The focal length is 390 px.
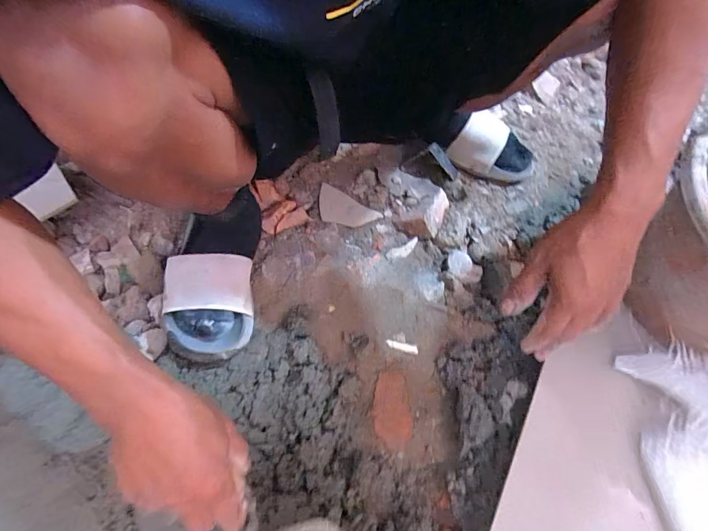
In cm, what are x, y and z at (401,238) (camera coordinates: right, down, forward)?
(7.4, -4.2, 61.0)

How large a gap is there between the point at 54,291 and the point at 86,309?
0.022 m

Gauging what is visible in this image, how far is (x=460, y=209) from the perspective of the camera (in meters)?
0.639

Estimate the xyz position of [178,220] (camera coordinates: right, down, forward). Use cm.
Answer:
(-28.3, -7.2, 62.8)

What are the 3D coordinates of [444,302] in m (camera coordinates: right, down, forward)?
(0.127, 0.051, 0.546)

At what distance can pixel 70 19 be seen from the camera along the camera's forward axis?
0.617 ft

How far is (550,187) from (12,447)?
30.98 inches

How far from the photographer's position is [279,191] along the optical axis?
0.649 meters

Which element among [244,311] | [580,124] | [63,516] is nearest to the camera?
[63,516]

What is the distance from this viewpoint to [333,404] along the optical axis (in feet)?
1.549

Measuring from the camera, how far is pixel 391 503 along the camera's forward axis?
0.416 metres

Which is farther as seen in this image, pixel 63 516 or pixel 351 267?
pixel 351 267

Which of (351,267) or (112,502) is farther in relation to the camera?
(351,267)

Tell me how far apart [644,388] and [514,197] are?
33.5 cm

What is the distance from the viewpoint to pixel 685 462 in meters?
0.382

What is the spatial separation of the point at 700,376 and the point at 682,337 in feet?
0.134

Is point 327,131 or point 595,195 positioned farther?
point 327,131

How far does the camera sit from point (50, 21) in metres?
0.188

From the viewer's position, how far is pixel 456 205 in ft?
2.118

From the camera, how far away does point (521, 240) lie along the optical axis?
589 mm

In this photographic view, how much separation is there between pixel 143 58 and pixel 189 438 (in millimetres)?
245

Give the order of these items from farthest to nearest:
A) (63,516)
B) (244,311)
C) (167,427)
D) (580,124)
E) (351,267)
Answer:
1. (580,124)
2. (351,267)
3. (244,311)
4. (63,516)
5. (167,427)

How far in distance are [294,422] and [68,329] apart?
266 millimetres
